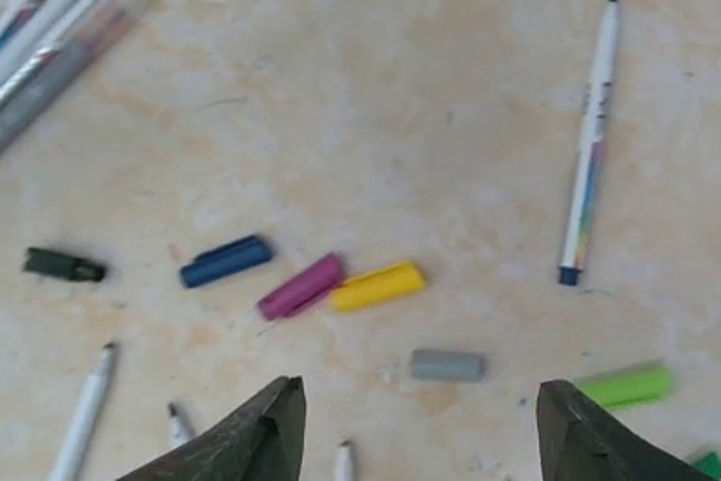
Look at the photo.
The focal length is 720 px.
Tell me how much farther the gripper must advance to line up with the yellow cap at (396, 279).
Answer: 12.7 centimeters
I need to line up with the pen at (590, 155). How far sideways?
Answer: 7.0 centimeters to the right
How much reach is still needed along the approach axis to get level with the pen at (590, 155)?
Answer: 16.9 centimeters
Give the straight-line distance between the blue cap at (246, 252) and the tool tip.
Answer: 19.2 centimeters
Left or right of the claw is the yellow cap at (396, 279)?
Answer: left
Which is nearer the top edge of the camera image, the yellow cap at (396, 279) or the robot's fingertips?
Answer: the yellow cap at (396, 279)
